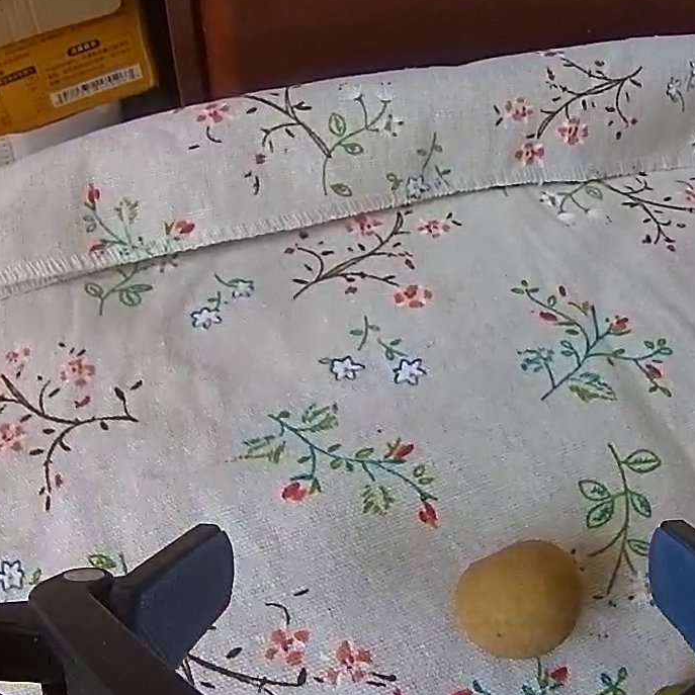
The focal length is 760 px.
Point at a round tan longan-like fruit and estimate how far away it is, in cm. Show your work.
Location: (519, 612)
Edges: (463, 631), (582, 573)
Size in pixels = √((582 - 463)² + (631 - 573)²) = 132 px
True size ≈ 3.0 cm
Depth = focal length × true size / size in pixels = 760 × 3.0 / 132 = 17.3 cm
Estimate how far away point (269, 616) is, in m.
0.173
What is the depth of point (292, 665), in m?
0.167
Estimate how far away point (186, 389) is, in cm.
20.9
